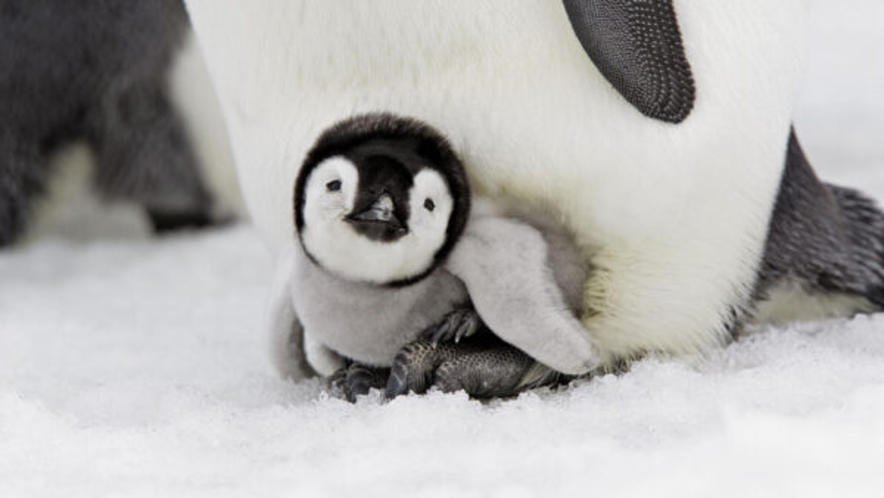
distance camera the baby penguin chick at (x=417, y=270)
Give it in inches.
42.7 in
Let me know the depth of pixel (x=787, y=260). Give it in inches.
47.4 in
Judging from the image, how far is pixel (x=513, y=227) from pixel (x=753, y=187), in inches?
5.3 in
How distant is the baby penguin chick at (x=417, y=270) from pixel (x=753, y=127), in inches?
7.6 in
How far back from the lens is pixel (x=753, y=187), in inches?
45.0 in
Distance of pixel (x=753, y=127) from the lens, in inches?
44.5 in
